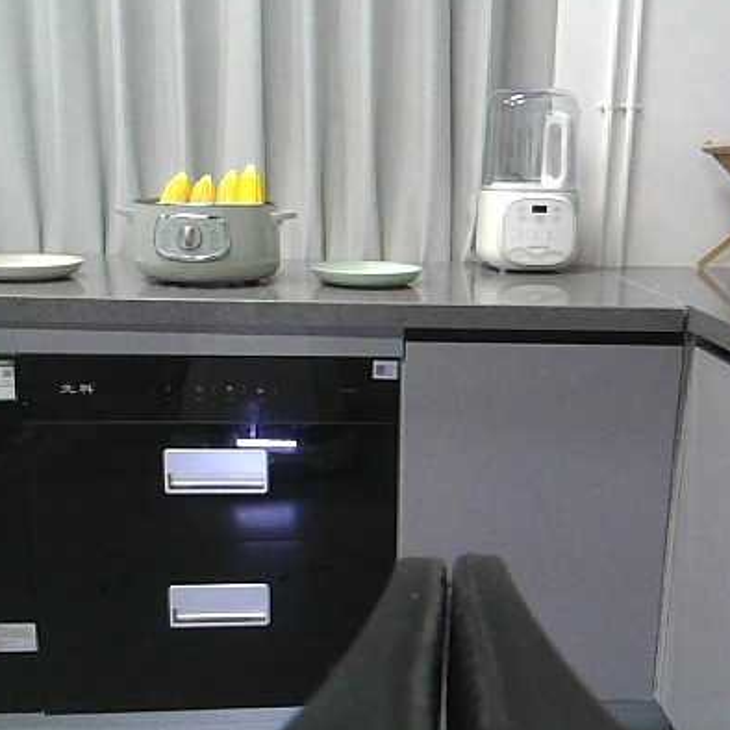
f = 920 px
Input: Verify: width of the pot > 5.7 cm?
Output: Yes.
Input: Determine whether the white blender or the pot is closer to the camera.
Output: The pot.
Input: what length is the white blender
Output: About 37 cm.
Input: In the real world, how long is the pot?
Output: About 23 cm.
